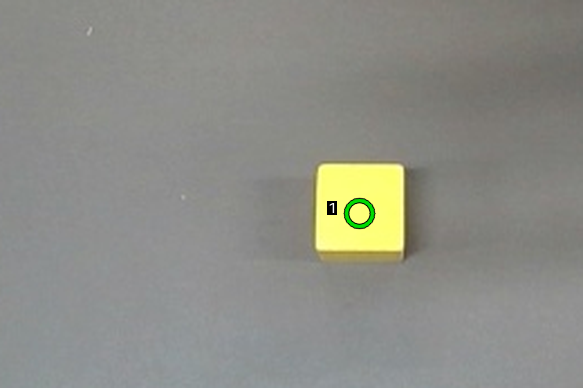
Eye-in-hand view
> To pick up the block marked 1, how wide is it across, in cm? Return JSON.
{"estimate_cm": 5.3}
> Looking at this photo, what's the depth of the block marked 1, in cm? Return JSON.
{"estimate_cm": 48.8}
